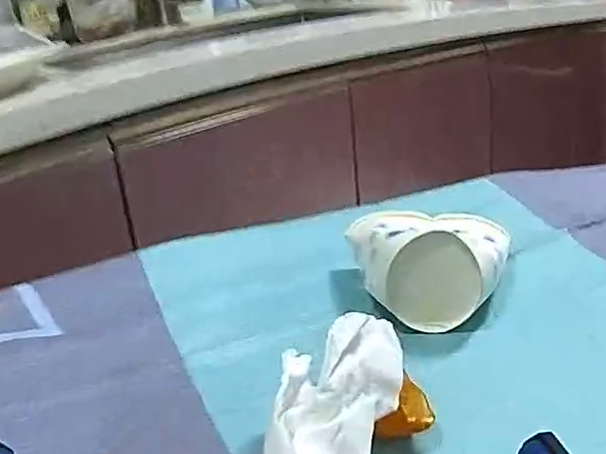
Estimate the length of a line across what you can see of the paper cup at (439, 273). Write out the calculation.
True span ≈ 7.1 cm
Edges: (359, 269), (500, 276)
Span in the image = √((500 − 359)² + (276 − 269)²) = 141 px
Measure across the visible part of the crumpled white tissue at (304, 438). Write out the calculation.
True span ≈ 3.4 cm
Edges: (266, 432), (371, 450)
Span in the image = √((371 − 266)² + (450 − 432)²) = 107 px
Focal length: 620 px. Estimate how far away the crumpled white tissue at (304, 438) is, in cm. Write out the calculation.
Distance from the camera = focal length × true span / span in the image = 620 × 3.4 / 107 = 19.7 cm
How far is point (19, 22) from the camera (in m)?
1.014
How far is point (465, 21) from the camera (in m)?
0.912
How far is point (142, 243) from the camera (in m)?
0.674
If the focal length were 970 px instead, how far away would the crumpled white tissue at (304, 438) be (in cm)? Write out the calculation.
Distance from the camera = focal length × true span / span in the image = 970 × 3.4 / 107 = 30.8 cm
